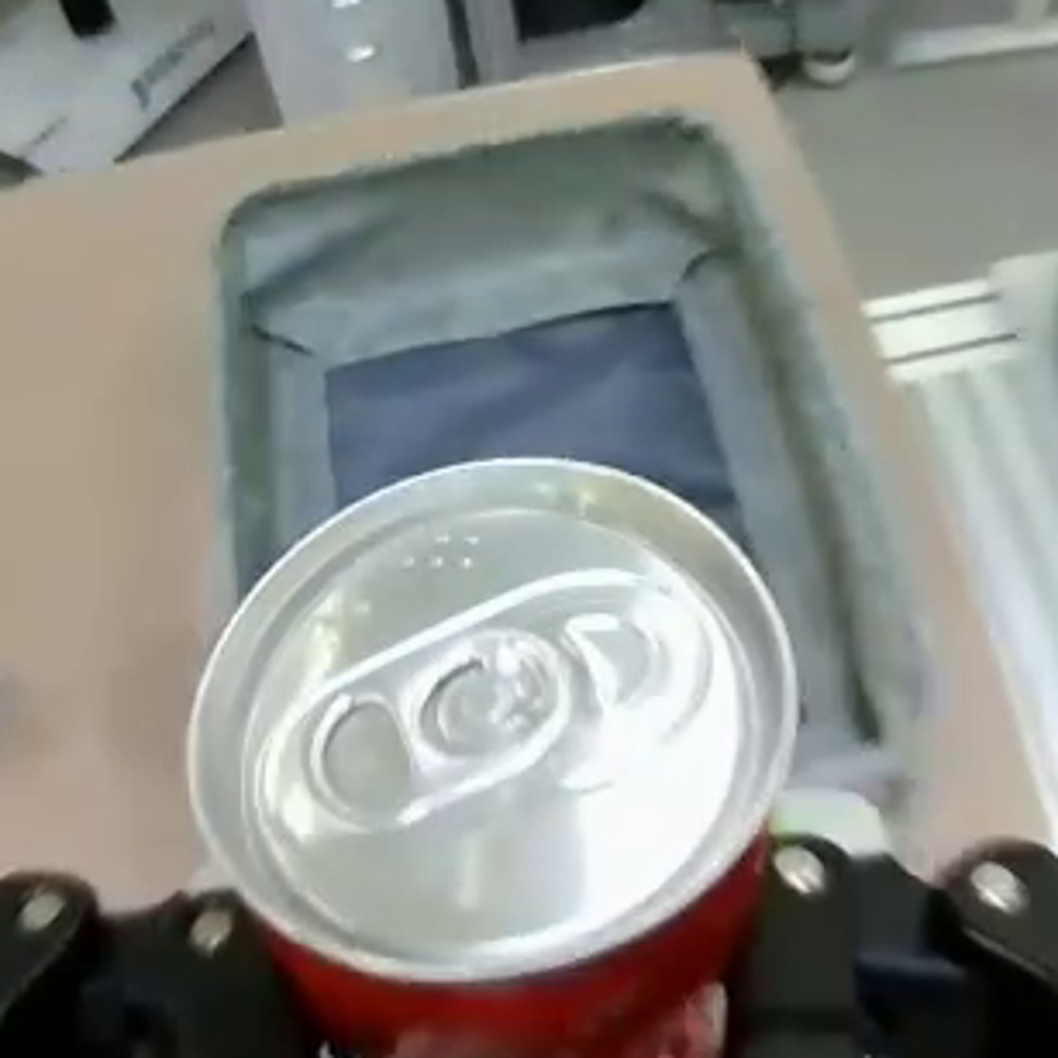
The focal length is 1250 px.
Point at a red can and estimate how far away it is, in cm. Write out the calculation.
Location: (497, 718)
Edges: (190, 785), (792, 741)
Span in the image = sqrt((792 - 190)^2 + (785 - 741)^2) = 604 px
True span ≈ 4.9 cm
Depth = focal length * true span / span in the image = 1250 * 4.9 / 604 = 10.1 cm
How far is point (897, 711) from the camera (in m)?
0.350
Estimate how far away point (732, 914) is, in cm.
9.3
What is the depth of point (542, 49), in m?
1.698
